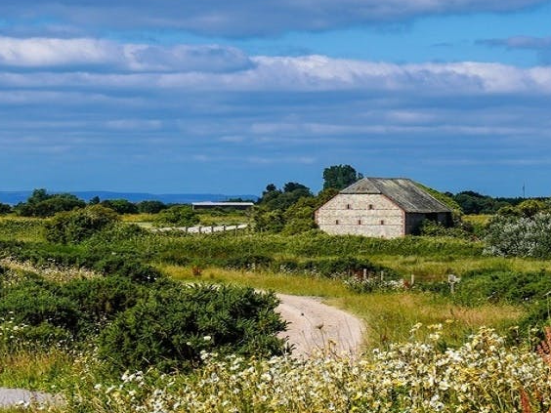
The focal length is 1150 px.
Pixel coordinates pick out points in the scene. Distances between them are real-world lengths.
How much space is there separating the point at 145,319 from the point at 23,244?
86.3ft

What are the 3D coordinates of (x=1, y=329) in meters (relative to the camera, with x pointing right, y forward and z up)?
(-4.52, 18.78, -2.04)

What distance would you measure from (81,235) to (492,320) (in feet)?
110

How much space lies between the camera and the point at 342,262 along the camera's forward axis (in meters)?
40.9

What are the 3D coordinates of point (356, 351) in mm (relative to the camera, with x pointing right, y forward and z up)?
(1114, 16205, -2027)

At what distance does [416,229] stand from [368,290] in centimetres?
3329

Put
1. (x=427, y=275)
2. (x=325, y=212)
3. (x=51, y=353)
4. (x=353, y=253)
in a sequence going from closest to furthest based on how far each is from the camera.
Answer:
(x=51, y=353) < (x=427, y=275) < (x=353, y=253) < (x=325, y=212)

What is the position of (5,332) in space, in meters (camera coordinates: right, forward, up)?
(-4.45, 18.75, -2.08)

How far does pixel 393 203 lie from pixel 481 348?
56.3 m

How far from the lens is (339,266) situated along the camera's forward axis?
134ft

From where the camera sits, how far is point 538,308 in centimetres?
1979

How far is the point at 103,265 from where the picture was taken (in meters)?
31.2

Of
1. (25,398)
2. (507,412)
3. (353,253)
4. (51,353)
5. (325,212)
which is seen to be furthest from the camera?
(325,212)

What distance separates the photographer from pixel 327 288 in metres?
34.8

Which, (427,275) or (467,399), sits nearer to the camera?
(467,399)

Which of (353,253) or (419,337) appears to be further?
(353,253)

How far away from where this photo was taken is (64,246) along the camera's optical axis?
4123cm

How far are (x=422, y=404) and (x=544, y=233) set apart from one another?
42776mm

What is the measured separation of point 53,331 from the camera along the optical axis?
62.6ft

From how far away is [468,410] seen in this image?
8.37m

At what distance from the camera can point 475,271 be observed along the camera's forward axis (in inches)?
1491

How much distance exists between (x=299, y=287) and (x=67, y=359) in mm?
17899
